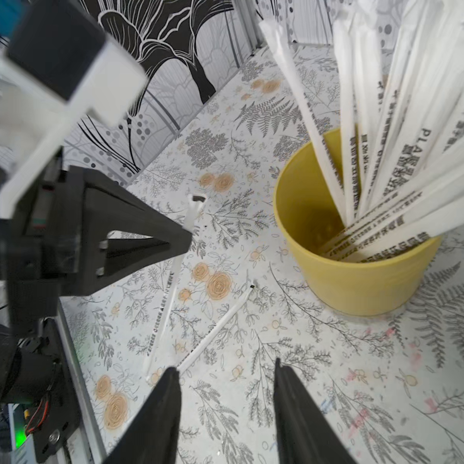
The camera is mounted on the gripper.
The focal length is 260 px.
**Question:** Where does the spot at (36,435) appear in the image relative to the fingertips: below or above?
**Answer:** Below.

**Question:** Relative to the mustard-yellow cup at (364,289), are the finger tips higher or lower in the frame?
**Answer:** Lower.

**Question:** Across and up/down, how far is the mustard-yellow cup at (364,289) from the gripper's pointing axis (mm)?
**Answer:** 94 millimetres right, 26 millimetres down.

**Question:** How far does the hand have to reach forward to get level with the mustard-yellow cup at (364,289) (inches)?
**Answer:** Approx. 3.3 inches.

